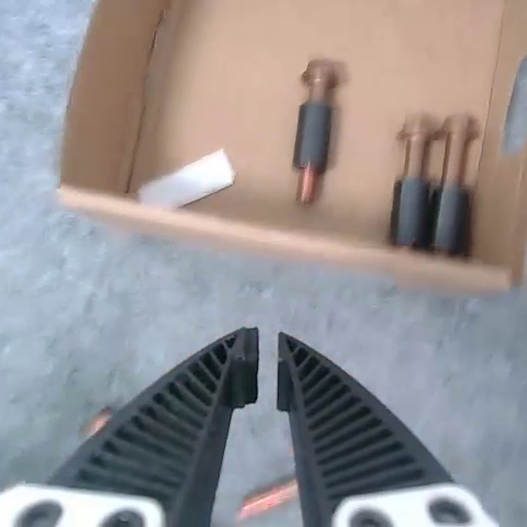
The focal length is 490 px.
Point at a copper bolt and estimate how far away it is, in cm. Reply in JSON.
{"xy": [460, 129], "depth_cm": 25.1}
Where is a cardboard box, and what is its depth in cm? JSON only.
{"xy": [182, 79], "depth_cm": 27.0}
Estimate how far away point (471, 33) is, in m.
0.27
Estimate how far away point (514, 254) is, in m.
0.20
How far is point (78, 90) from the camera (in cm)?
21.0
